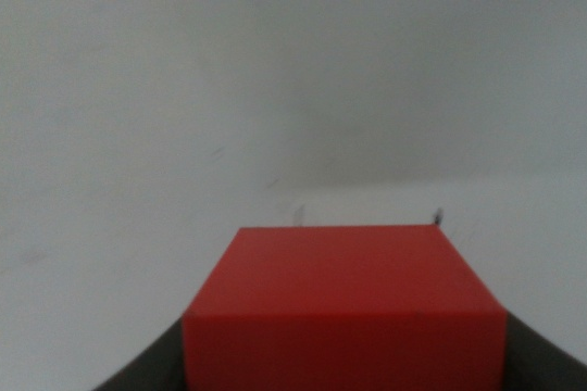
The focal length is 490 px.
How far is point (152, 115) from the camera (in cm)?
16.9
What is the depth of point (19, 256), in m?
0.18
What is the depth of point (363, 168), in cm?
17.3
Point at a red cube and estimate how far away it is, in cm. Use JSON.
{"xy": [336, 307], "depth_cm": 10.2}
